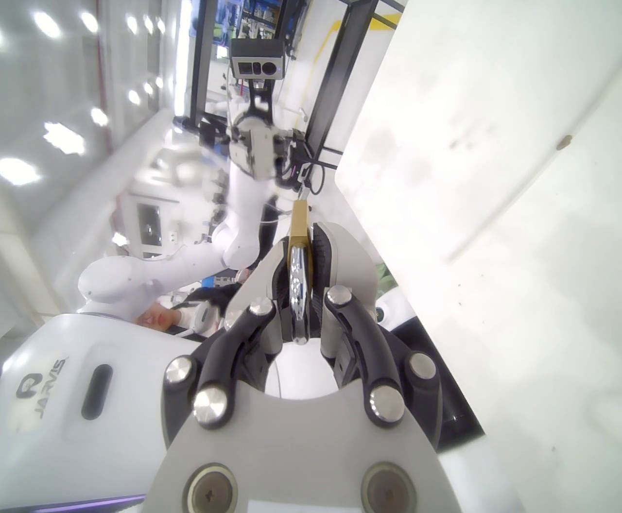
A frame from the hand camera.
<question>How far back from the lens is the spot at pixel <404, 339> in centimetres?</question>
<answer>69.9</answer>
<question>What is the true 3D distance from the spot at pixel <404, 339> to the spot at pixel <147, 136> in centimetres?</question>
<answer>563.5</answer>
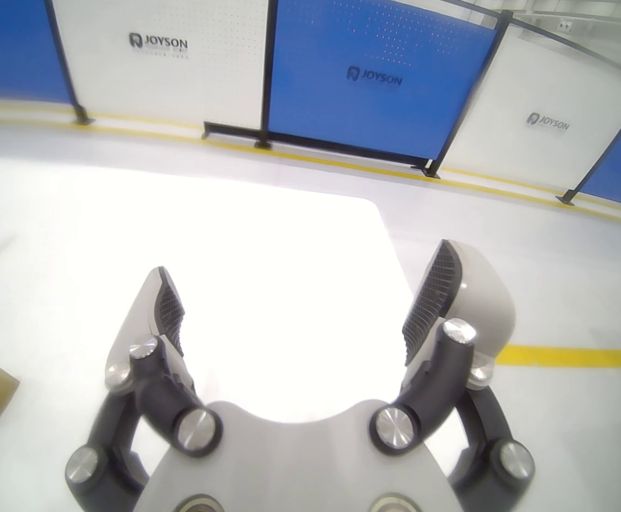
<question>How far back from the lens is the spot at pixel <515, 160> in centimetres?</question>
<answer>224.1</answer>
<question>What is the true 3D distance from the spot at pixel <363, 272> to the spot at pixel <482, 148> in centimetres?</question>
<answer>242.7</answer>
